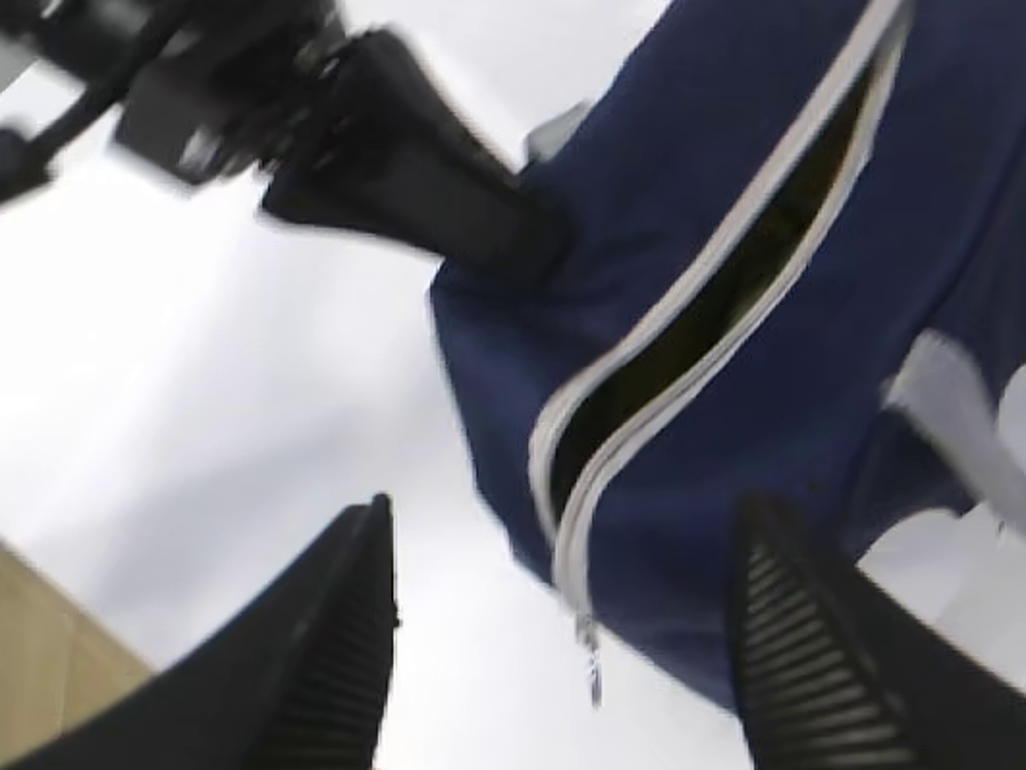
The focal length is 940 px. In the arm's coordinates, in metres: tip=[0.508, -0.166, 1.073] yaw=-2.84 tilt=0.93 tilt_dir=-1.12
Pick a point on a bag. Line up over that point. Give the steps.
Bag: pixel (755, 321)
Where the gripper would land: (694, 763)
Error right in the picture ≈ 0.033 m
Error up in the picture ≈ 0.077 m
Picture right, in the arm's axes = (cos(yaw), sin(yaw)) = (cos(-2.84), sin(-2.84)) = (-0.955, -0.297)
Picture up, in the arm's axes = (-sin(yaw), cos(yaw)) = (0.297, -0.955)
Move = error right × picture right + error up × picture up = 0.033 × (-0.955, -0.297) + 0.077 × (0.297, -0.955) = (-0.009, -0.083) m
Target = tip + move = (0.508, -0.166) + (-0.009, -0.083) = (0.499, -0.249) m
Distance to move = √((-0.009)² + (-0.083)²) = 0.083 m
Already lined up (within 0.02 m)? 0.083 ≥ 0.02, so no
